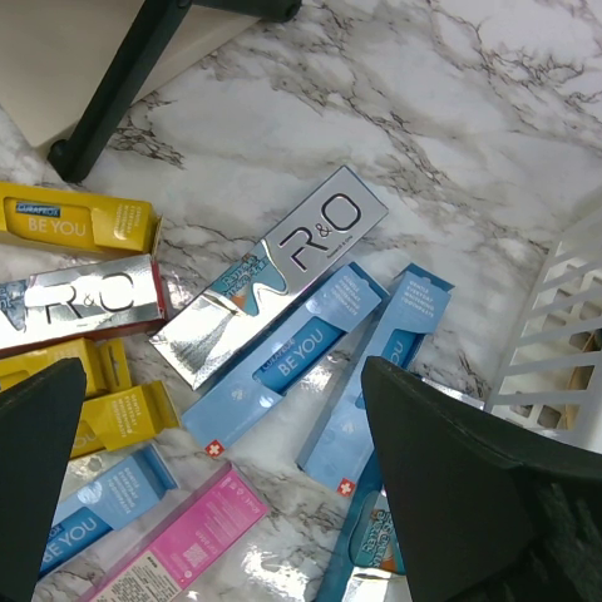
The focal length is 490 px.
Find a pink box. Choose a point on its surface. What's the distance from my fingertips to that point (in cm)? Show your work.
Where the fingertips would meet: at (220, 369), depth: about 14.9 cm
Pink box: at (225, 508), depth: about 32.1 cm
Ahead = object depth - fingertip depth = 32.1 - 14.9 = 17.2 cm
Right of the fingertips: about -0.4 cm
Down from the fingertips: about 11.4 cm
Distance = sqrt(ahead^2 + right^2 + down^2) = sqrt(17.2^2 + (-0.4)^2 + 11.4^2) = 20.6 cm
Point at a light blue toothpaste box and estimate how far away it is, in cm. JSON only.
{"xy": [138, 482], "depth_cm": 32.2}
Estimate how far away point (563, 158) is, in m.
0.40
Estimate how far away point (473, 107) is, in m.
0.40
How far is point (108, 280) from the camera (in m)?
0.33
